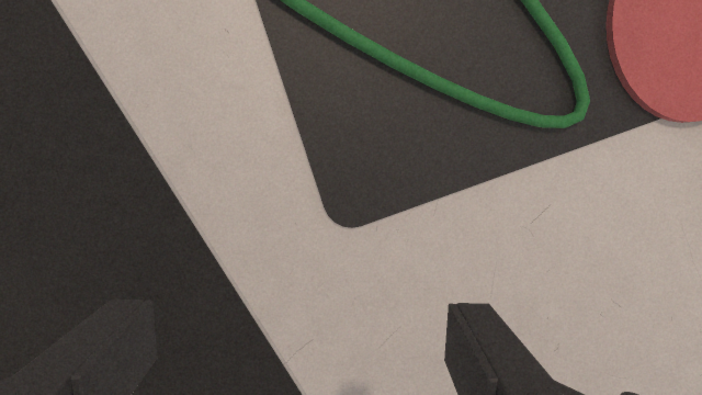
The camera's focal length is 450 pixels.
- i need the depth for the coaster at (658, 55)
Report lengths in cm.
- 22cm
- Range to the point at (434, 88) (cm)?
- 20cm
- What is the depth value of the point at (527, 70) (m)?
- 0.21m
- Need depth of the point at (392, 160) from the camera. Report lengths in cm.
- 20cm
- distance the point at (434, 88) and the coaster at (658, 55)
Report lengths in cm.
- 12cm
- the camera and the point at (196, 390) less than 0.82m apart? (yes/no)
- no
